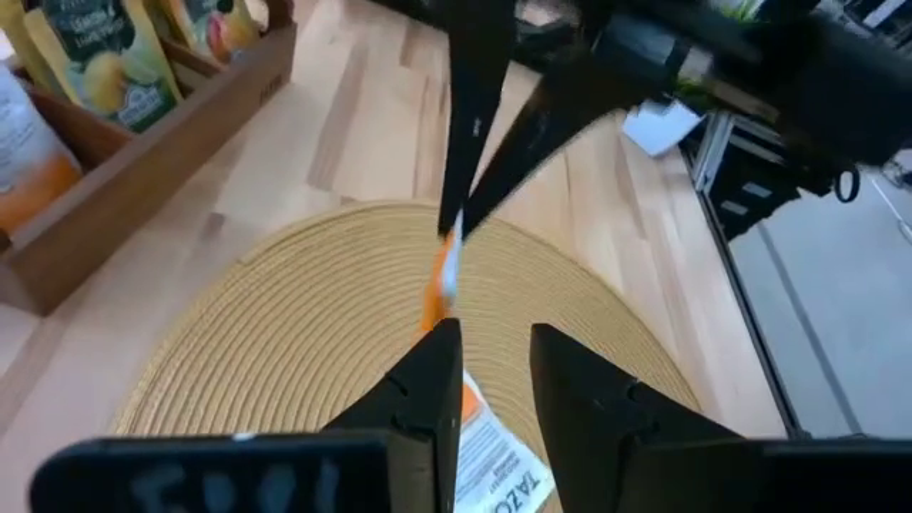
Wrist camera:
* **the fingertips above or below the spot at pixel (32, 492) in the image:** above
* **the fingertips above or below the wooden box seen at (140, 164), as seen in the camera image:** below
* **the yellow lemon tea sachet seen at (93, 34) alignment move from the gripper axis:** 19.7 centimetres to the left and 8.4 centimetres up
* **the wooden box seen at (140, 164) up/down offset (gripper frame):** 2.3 centimetres up
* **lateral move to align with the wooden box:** 17.1 centimetres to the left
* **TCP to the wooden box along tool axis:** 13.4 centimetres
